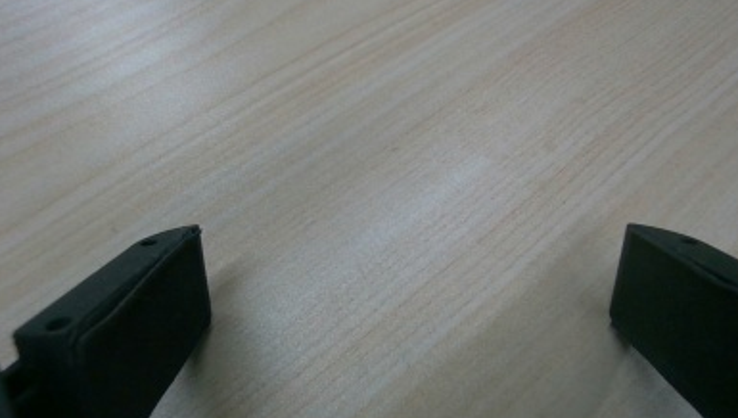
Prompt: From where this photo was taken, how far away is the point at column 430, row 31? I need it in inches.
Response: I'd say 5.6in.

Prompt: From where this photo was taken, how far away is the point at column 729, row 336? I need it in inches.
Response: I'd say 2.4in.

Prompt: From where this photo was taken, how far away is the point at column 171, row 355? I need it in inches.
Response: I'd say 2.9in.

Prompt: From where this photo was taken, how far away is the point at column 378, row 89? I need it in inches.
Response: I'd say 5.2in.

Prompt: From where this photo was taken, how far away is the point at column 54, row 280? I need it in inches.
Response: I'd say 4.1in.

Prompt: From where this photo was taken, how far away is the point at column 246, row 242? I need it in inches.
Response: I'd say 4.3in.

